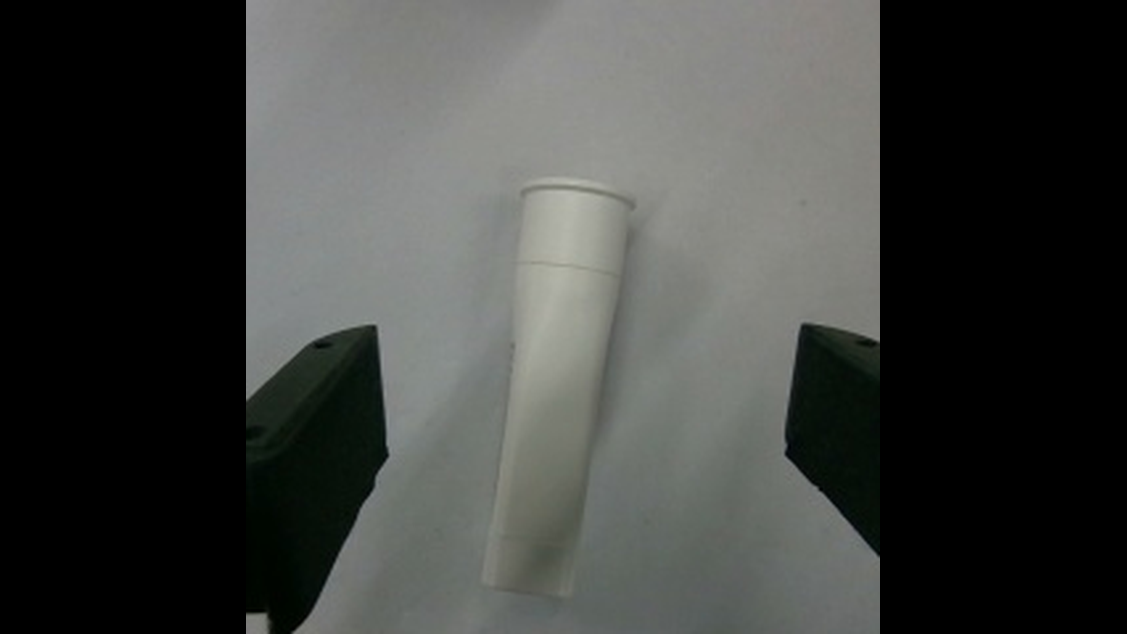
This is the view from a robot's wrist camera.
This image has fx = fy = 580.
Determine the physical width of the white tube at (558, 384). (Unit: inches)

Close to 0.8 inches.

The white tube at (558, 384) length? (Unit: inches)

Roughly 3.6 inches.

